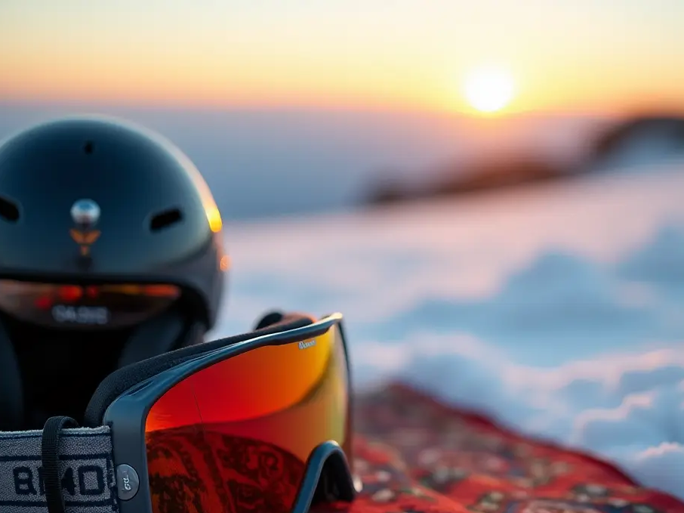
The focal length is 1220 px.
**how long the helmet logo in real life
Use cm. Roughly is fine.**
Probably 5 centimetres.

**How far does the camera sit from the helmet visor (cm)? Roughly is fine.**
Maybe 101 centimetres.

